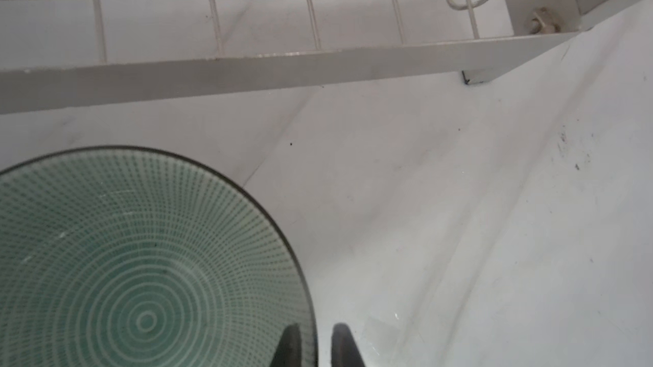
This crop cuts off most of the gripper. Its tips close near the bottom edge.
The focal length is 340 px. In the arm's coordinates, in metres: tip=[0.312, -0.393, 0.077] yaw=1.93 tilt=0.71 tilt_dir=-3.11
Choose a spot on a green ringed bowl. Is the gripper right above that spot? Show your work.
Green ringed bowl: pixel (71, 309)
Spot straight below the gripper: (276, 300)
Gap right in the image ≈ -0.074 m
Gap up in the image ≈ 0.005 m, ignoring height (the point only appears below the landing spot because of the viewpoint)
Image right, in the arm's axes = (cos(yaw), sin(yaw)) = (cos(1.93), sin(1.93)) = (-0.352, 0.936)
Image up, in the arm's axes = (-sin(yaw), cos(yaw)) = (-0.936, -0.352)
Move = gap right × image right + gap up × image up = -0.074 × (-0.352, 0.936) + 0.005 × (-0.936, -0.352) = (0.021, -0.071) m
New position = tip + move = (0.312, -0.393) + (0.021, -0.071) = (0.333, -0.464) m
Length of the move = √(0.021² + (-0.071)²) = 0.074 m
Lined up (within 0.02 m)? 0.074 ≥ 0.02, so no
